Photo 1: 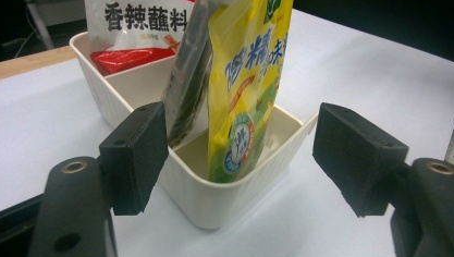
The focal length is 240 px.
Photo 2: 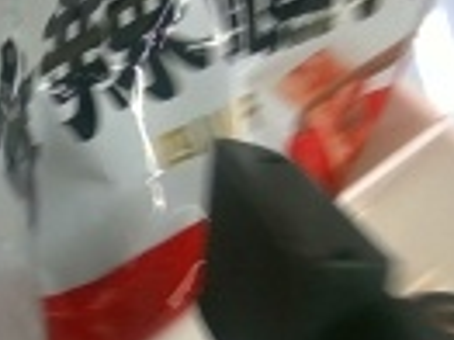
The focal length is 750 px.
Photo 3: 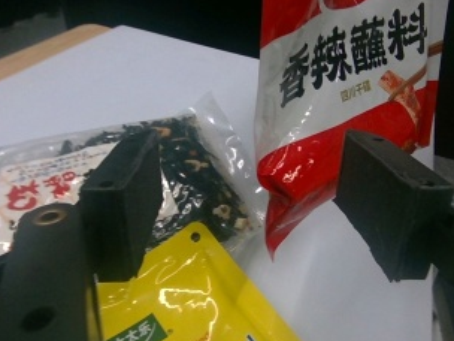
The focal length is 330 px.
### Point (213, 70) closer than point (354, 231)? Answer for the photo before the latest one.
no

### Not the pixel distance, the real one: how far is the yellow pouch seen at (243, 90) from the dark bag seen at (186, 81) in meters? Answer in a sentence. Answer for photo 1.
The Euclidean distance from the yellow pouch seen at (243, 90) to the dark bag seen at (186, 81) measures 0.046 m.

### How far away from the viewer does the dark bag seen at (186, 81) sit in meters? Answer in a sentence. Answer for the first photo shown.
The distance from the camera to the dark bag seen at (186, 81) comes out to 0.166 m.

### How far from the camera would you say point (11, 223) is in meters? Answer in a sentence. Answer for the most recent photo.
The estimated depth of point (11, 223) from the camera is 0.226 m.

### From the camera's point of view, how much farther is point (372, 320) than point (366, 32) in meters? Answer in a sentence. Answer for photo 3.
The front-to-back separation from point (366, 32) back to point (372, 320) is 0.043 m.

